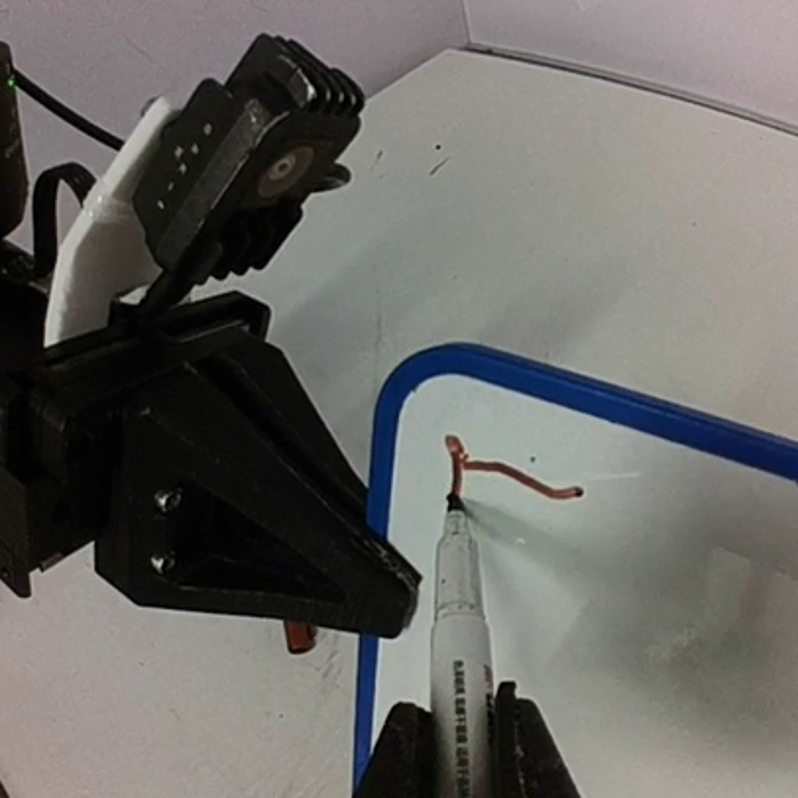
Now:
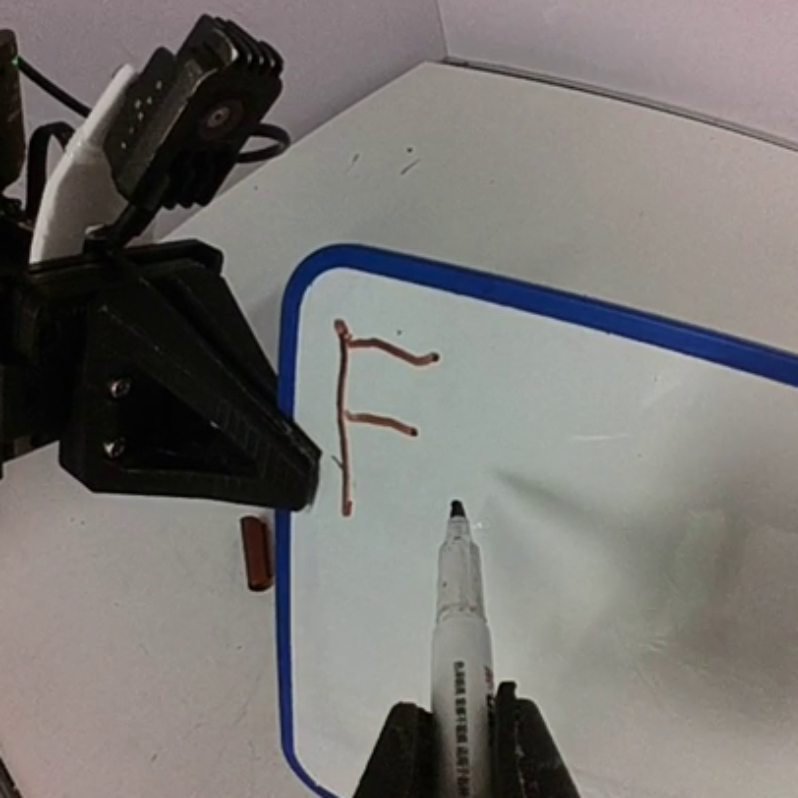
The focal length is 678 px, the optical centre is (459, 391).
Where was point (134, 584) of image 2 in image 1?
[161, 641]
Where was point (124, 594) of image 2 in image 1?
[151, 652]
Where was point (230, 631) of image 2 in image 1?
[271, 697]
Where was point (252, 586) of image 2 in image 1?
[292, 649]
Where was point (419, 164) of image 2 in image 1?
[449, 163]
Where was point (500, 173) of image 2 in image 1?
[537, 176]
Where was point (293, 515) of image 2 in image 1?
[371, 636]
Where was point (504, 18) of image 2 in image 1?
[531, 4]
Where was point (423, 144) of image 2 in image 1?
[451, 141]
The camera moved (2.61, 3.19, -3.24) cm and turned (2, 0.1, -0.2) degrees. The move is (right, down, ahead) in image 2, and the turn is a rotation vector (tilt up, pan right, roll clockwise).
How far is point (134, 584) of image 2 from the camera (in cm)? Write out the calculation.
Same point in image 1: (161, 641)
Lens distortion: too large to triangulate
Depth by eye ≈ 33.9 cm
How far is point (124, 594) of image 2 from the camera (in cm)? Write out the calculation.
Same point in image 1: (151, 652)
Lens distortion: too large to triangulate
Depth by eye ≈ 33.6 cm
